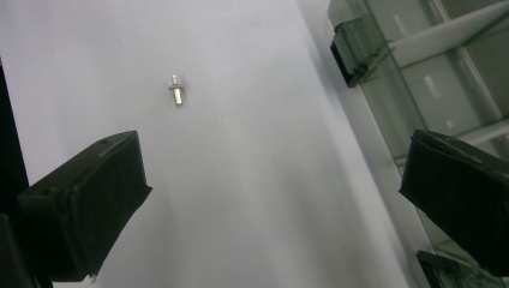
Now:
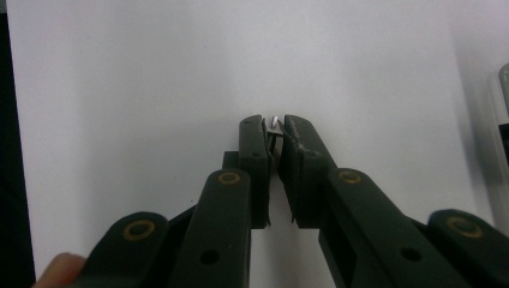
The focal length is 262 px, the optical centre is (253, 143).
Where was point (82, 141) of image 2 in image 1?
[58, 117]
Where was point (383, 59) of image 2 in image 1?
[250, 21]
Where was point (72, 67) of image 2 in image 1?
[46, 71]
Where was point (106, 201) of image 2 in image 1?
[78, 153]
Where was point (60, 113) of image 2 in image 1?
[41, 102]
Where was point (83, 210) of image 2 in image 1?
[64, 163]
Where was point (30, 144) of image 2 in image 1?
[24, 126]
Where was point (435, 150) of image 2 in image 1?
[296, 74]
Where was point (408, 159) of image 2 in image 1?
[278, 84]
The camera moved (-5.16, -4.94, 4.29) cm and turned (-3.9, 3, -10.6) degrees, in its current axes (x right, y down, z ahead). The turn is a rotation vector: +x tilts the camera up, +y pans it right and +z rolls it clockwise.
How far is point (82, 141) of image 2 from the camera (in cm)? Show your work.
Match in image 1: (58, 117)
Lens distortion: small
Corrected for the turn = (58, 117) rotated by (3.9, -3, 10.6) degrees = (43, 59)
Parallax in y = 59 - 141 = -82 px
Pixels from centre = 59 - 143 = -84 px
Depth = (focal length * move down - pixels from centre * move ahead) / parallax = (262 * (-4.94) - (-84) * 4.29) / (-82) = (-1294.28 - (-360.36)) / (-82) = -933.92 / (-82) = 11.4 cm
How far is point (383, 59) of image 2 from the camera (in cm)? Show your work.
Match in image 1: (250, 21)
Lens distortion: small
Corrected for the turn = (250, 21) rotated by (3.9, -3, 10.6) degrees = (261, -1)
Parallax in x = 261 - 383 = -122 px
Pixels from centre = 261 - 253 = 8 px
Depth = (focal length * move right - pixels from centre * move ahead) / parallax = (262 * (-5.16) - 8 * 4.29) / (-122) = (-1351.92 - 34.32) / (-122) = -1386.24 / (-122) = 11.4 cm
